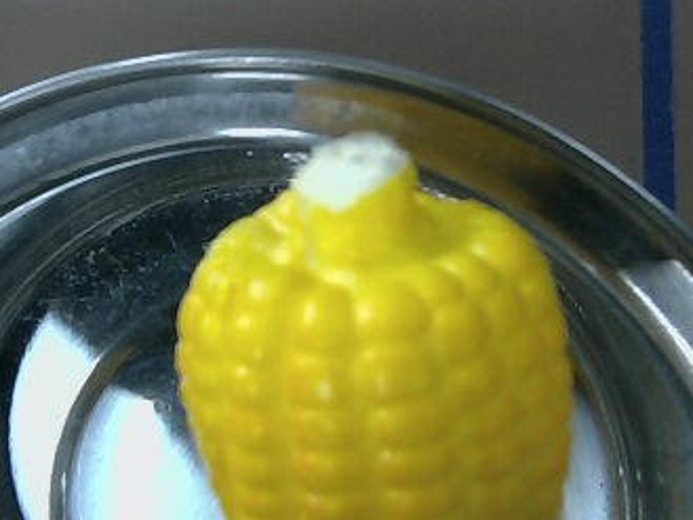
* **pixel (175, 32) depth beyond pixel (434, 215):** 7.6 in
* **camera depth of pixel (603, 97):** 12.1 in
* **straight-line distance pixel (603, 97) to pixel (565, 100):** 0.5 in
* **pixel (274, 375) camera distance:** 4.3 in
